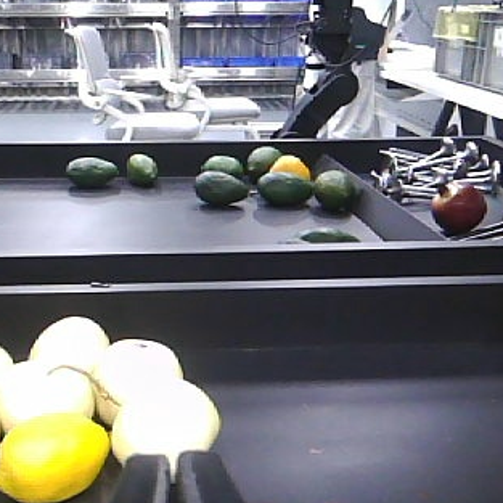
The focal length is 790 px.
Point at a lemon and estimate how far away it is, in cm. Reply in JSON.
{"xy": [50, 458], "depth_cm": 57.7}
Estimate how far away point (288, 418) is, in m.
0.718
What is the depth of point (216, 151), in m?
1.589
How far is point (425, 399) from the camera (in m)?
0.748
